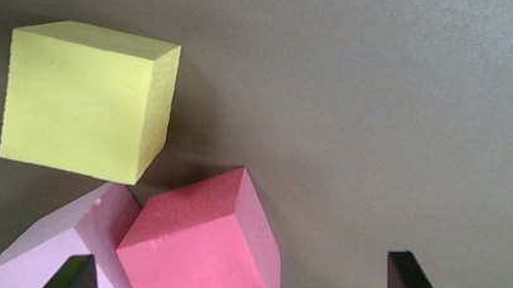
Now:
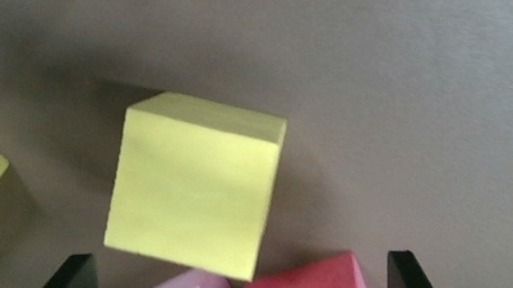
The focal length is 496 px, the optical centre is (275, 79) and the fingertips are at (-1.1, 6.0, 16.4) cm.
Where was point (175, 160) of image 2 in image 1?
[59, 77]
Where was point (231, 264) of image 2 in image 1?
[115, 170]
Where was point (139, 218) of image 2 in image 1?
[30, 132]
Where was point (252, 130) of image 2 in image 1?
[134, 50]
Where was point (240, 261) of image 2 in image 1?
[124, 168]
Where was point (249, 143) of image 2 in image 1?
[128, 60]
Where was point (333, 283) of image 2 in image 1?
[221, 191]
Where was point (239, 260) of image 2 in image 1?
[122, 167]
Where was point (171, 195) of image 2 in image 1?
[57, 110]
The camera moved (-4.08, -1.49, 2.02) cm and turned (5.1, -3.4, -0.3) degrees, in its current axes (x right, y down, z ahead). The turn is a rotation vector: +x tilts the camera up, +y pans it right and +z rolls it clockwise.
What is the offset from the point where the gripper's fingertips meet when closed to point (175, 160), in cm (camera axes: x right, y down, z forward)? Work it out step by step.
In image 1: (59, 77)
Lens distortion: small
Without the rotation = (59, 77) rotated by (-5.1, 3.4, 0.3) degrees = (92, 120)
Disparity in x = 92 - 175 = -83 px
Pixels from centre = 92 - 275 = -183 px
Depth = (focal length * move right - pixels from centre * move ahead) / disparity = (496 * (-4.08) - (-183) * 2.02) / (-83) = (-2023.68 - (-369.66)) / (-83) = -1654.02 / (-83) = 19.9 cm
Right of the camera = (x - centre x) * depth / focal length = (175 - 275) * 19.9 / 496 = -4.0 cm
Down from the camera = (y - centre y) * depth / focal length = (160 - 79) * 19.9 / 496 = 3.2 cm
From the fingertips = (right, down, depth) - fingertips = (-4.0, 3.2, 19.9) - (-1.1, 6.0, 16.4) = (-2.9, -2.8, 3.5) cm
If I closed now, would that point be between the fingertips? no
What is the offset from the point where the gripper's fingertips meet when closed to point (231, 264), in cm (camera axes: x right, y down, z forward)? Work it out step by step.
In image 1: (115, 170)
Lens distortion: small
Without the rotation = (115, 170) rotated by (-5.1, 3.4, 0.3) degrees = (143, 214)
Disparity in x = 143 - 231 = -88 px
Pixels from centre = 143 - 275 = -132 px
Depth = (focal length * move right - pixels from centre * move ahead) / disparity = (496 * (-4.08) - (-132) * 2.02) / (-88) = (-2023.68 - (-266.64)) / (-88) = -1757.04 / (-88) = 20.0 cm
Right of the camera = (x - centre x) * depth / focal length = (231 - 275) * 20.0 / 496 = -1.8 cm
Down from the camera = (y - centre y) * depth / focal length = (264 - 79) * 20.0 / 496 = 7.5 cm
From the fingertips = (right, down, depth) - fingertips = (-1.8, 7.5, 20.0) - (-1.1, 6.0, 16.4) = (-0.7, 1.5, 3.6) cm
If I closed now, would that point be between the fingertips? no
